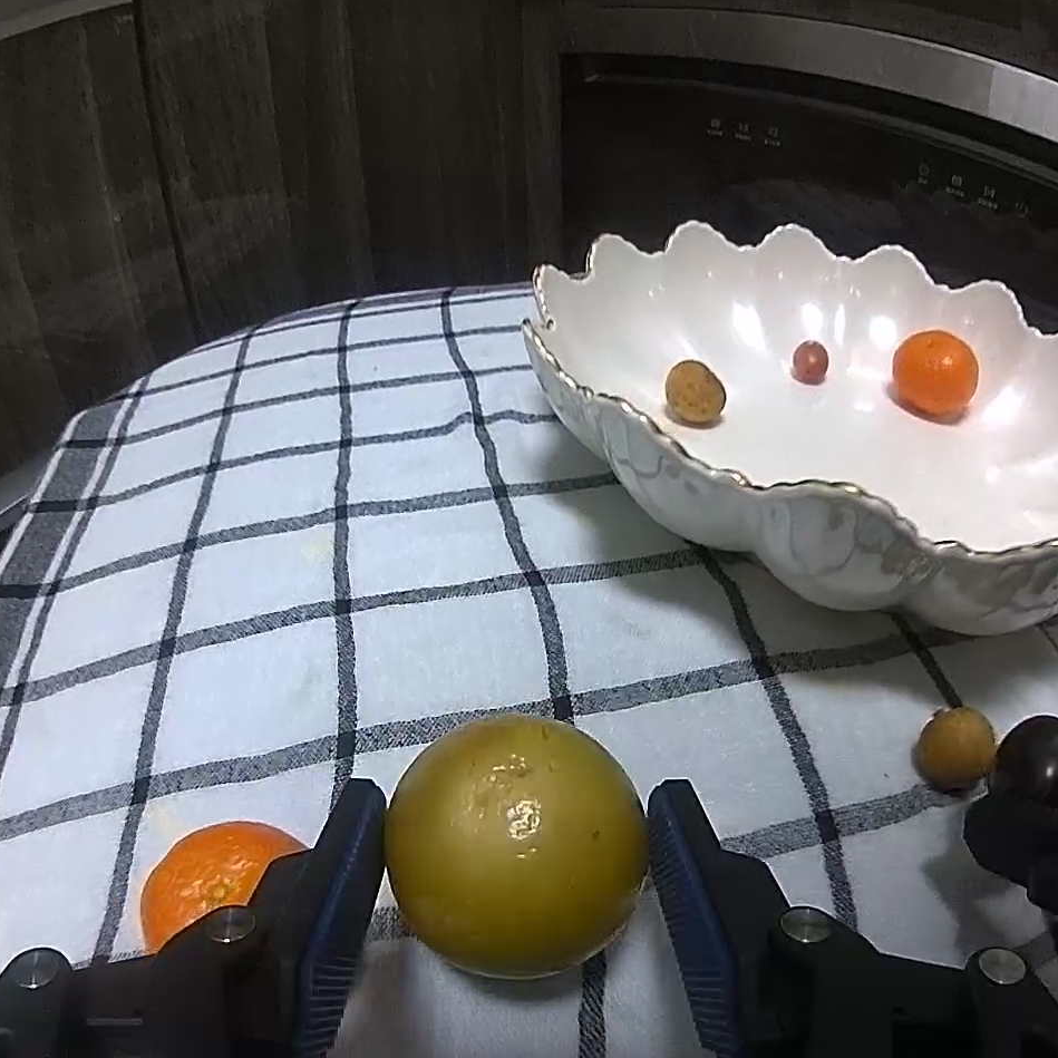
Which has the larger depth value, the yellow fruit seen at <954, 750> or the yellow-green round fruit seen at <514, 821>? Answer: the yellow fruit
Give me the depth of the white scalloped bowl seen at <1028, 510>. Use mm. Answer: Roughly 232 millimetres.
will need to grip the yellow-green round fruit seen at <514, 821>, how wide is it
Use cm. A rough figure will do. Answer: Close to 4 centimetres.
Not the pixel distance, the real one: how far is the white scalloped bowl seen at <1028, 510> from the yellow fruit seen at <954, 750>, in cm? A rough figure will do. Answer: Best guess: 16 centimetres.
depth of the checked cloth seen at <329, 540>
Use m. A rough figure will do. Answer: Estimated at 0.24 metres.
